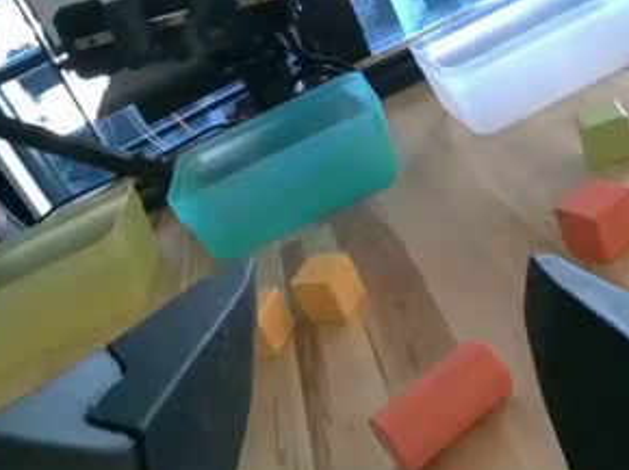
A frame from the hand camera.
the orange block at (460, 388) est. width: 1.2 inches
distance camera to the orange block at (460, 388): 12.1 inches
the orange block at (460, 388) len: 2.4 inches
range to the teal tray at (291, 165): 21.6 inches
